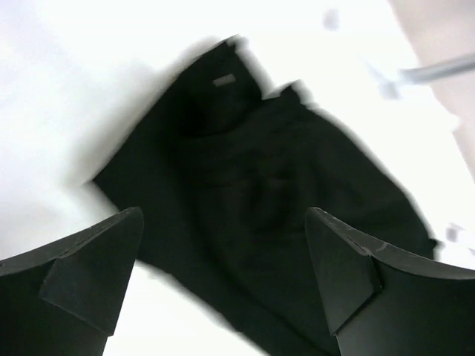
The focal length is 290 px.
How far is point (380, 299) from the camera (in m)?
0.076
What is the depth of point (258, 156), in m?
0.242
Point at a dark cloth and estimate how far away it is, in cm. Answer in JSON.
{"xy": [223, 166], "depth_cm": 22.9}
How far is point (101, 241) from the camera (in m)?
0.102
